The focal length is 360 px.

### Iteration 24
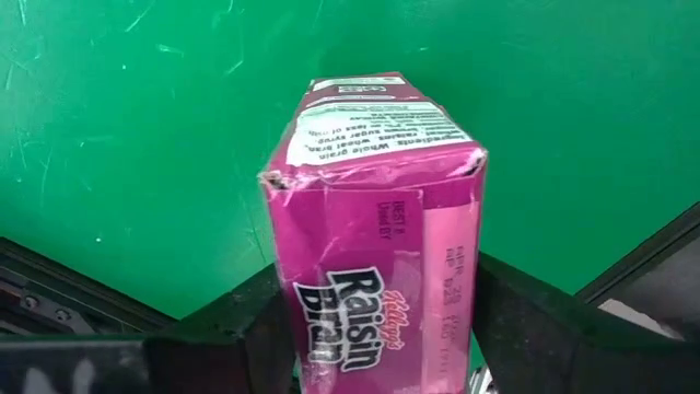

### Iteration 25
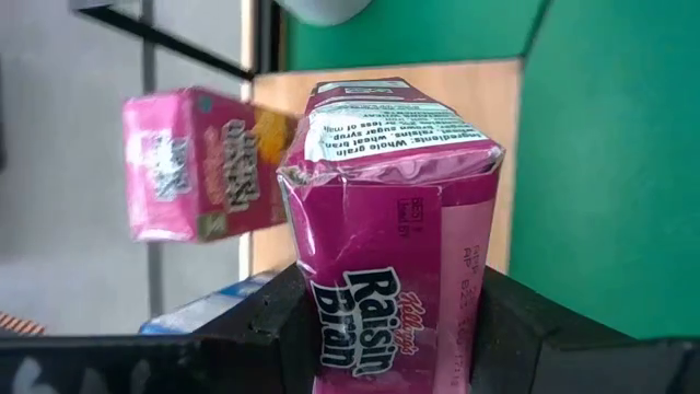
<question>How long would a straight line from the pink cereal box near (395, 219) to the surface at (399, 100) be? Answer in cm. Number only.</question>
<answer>4.0</answer>
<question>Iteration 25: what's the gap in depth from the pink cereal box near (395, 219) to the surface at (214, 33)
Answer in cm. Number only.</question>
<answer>123.5</answer>
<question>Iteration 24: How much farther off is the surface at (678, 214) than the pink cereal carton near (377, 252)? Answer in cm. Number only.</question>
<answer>12.5</answer>
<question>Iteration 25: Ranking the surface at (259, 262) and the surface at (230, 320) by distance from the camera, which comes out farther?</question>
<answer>surface at (259, 262)</answer>
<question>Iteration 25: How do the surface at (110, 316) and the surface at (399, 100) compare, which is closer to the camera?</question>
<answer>surface at (399, 100)</answer>
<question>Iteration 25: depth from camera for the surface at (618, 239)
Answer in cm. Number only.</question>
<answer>24.3</answer>
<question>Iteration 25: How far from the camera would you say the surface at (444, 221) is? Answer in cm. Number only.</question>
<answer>6.9</answer>
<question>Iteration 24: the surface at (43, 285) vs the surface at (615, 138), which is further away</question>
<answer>surface at (43, 285)</answer>
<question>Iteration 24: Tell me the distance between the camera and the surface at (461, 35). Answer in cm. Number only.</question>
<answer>16.0</answer>
